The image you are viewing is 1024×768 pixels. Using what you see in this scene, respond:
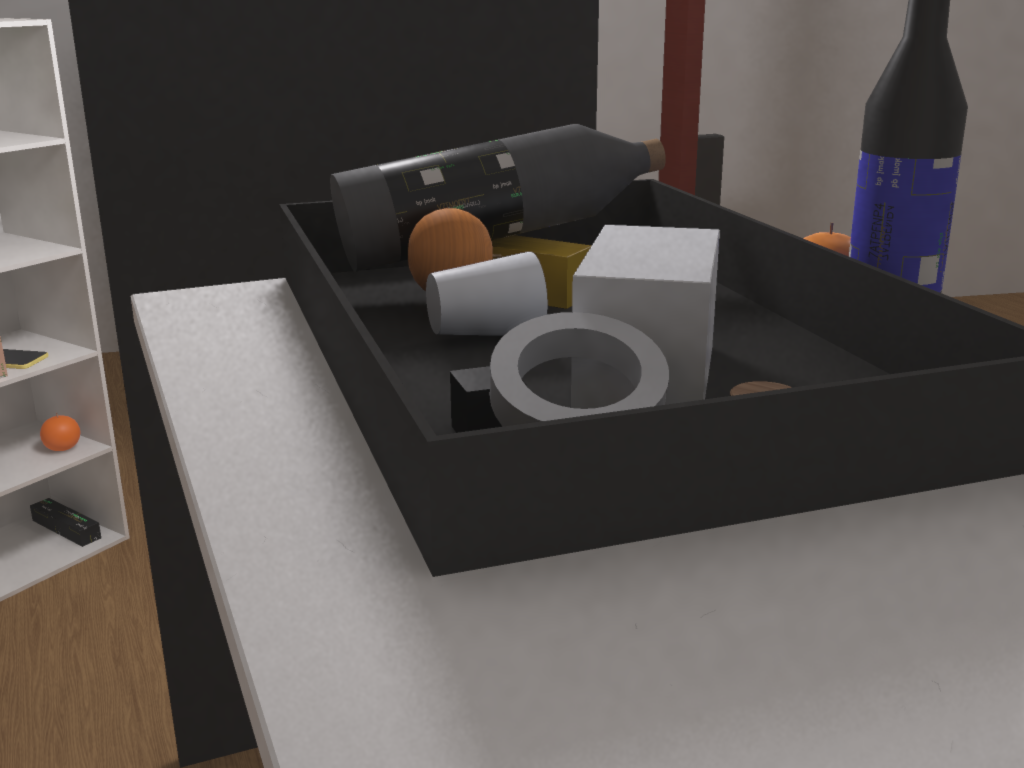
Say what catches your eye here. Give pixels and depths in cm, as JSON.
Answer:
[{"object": "cup", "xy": [487, 296], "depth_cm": 84.3}]

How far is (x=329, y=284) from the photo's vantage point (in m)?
0.779

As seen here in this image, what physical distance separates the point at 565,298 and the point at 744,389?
1.011 ft

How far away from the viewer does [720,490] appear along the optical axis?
583 mm

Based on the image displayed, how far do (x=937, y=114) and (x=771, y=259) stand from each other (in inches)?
7.40

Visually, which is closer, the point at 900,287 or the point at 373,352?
the point at 373,352

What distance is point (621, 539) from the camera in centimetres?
57.3

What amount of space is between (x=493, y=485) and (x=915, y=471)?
257 mm

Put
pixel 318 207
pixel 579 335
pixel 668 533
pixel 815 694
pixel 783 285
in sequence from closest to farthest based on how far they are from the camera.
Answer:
pixel 815 694, pixel 668 533, pixel 579 335, pixel 783 285, pixel 318 207

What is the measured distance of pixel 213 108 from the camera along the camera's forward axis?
1286mm

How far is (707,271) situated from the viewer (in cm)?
71.2

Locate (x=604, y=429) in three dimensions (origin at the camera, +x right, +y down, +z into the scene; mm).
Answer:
(47, 23, 546)

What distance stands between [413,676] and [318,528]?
14.8 cm

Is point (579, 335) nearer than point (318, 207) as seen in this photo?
Yes

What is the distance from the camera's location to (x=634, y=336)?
2.235 ft

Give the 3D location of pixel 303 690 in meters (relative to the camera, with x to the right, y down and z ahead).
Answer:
(-0.089, 0.131, 0.459)

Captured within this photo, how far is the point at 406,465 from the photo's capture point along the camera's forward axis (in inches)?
22.71

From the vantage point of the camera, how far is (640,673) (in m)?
0.469
